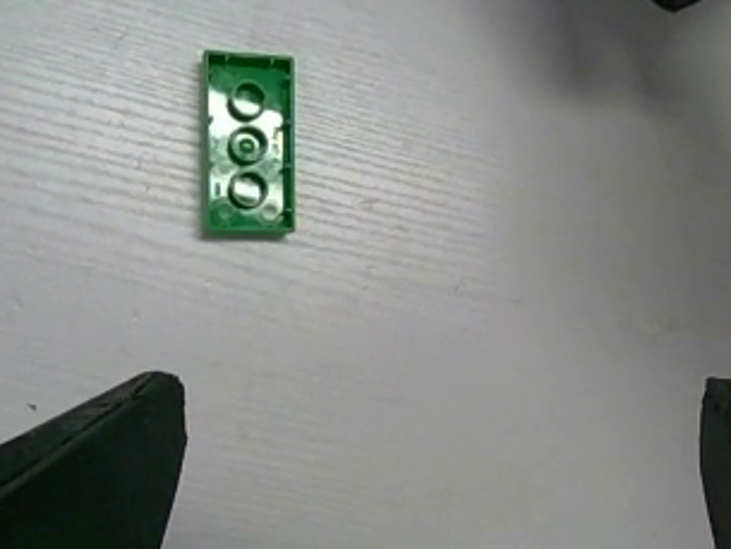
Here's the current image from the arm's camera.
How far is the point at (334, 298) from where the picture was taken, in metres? Approximately 0.359 metres.
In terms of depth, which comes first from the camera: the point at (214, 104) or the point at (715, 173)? That's the point at (214, 104).
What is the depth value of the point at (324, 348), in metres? Around 0.357 metres.
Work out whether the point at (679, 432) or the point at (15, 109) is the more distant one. The point at (679, 432), I'd say.
